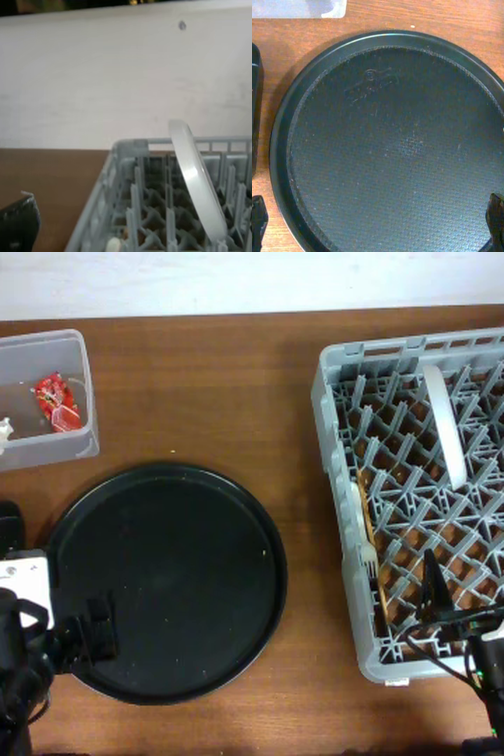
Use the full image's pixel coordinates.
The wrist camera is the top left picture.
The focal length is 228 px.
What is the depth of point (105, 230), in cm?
34.3
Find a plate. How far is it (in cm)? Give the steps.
Position in the image: (193, 174)
Edges: (175, 120), (219, 239)
Apparent span = √((219 − 175)² + (239 − 120)²) = 127 px
Real span ≈ 15.2 cm
Depth = focal length × real span / apparent span = 228 × 15.2 / 127 = 27.3 cm
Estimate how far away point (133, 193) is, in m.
0.35
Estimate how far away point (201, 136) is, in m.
0.65
